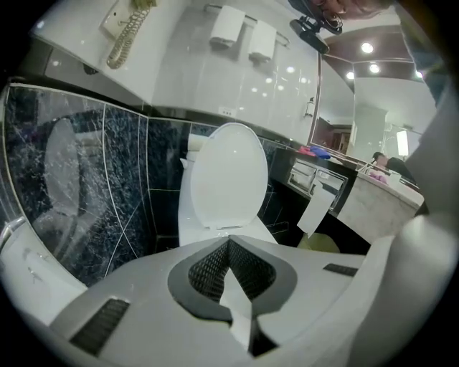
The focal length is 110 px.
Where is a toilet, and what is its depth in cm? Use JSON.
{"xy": [225, 176], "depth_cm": 43.7}
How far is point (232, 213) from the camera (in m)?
0.475
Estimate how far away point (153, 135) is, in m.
0.472
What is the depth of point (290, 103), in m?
0.618
